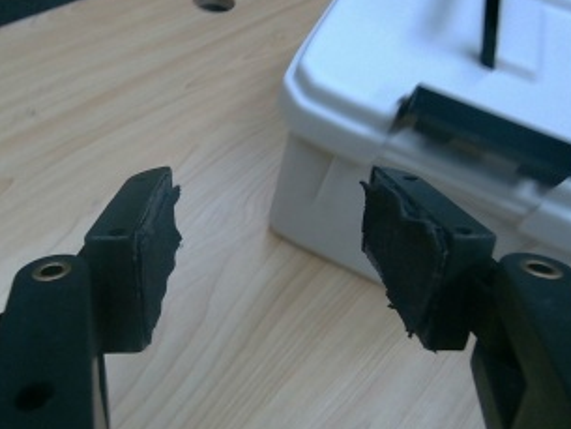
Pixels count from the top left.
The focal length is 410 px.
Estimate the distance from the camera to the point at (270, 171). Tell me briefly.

Depth: 33.9cm.

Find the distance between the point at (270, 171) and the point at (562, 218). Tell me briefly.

20.6cm or so.

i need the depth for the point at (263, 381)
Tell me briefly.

Looks like 24.7cm.

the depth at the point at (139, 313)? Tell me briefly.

Somewhere near 7.8cm.

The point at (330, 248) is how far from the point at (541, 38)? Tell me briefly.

Around 17.2cm, point to point.

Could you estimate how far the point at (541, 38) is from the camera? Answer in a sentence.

I'd estimate 24.2cm.

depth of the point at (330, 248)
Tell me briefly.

28.5cm.

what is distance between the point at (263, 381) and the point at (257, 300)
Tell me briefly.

Straight line: 5.1cm.

